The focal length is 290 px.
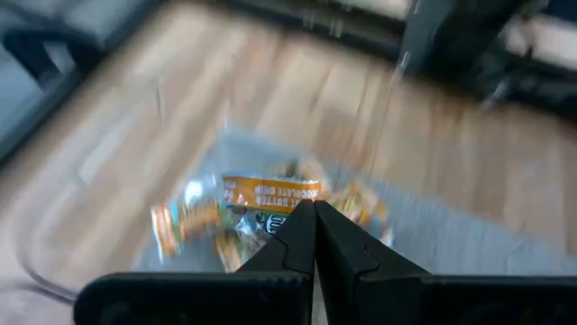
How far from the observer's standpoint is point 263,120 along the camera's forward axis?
1.064 ft

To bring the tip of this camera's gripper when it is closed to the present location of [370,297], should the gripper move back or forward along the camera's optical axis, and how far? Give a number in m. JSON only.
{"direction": "back", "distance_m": 0.056}

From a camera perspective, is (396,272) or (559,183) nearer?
(396,272)

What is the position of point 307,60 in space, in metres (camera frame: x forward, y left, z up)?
(0.378, -0.022, 0.136)

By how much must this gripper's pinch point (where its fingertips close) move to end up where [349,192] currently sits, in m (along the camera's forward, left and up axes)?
(0.162, -0.044, -0.007)

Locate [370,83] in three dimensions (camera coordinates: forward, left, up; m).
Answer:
(0.364, -0.100, 0.102)

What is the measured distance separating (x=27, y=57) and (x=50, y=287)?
24.8cm

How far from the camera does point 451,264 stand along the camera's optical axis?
260 millimetres

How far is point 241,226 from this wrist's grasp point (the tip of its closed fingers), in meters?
0.147

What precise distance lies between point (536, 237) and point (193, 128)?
360 mm

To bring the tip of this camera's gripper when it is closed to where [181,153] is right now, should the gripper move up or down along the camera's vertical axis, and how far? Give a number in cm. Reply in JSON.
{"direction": "up", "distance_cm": 3.1}

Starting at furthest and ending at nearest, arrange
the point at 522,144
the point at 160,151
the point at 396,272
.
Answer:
1. the point at 522,144
2. the point at 160,151
3. the point at 396,272

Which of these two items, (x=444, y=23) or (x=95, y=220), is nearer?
(x=95, y=220)

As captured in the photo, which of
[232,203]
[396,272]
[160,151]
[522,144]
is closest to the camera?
[396,272]

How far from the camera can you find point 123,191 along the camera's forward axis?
27.5 centimetres

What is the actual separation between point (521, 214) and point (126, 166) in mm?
396

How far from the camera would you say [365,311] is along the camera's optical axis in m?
0.056

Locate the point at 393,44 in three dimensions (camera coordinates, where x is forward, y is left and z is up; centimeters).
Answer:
(38.5, -13.6, 15.9)

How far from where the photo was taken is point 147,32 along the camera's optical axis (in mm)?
384

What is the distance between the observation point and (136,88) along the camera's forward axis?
1.102 ft

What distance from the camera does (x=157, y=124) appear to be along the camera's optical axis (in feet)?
1.031

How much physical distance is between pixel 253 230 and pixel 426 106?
257mm

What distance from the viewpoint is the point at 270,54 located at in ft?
1.247

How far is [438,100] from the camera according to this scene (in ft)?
1.173

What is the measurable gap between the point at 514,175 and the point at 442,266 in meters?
0.142

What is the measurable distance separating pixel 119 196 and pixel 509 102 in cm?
45.9
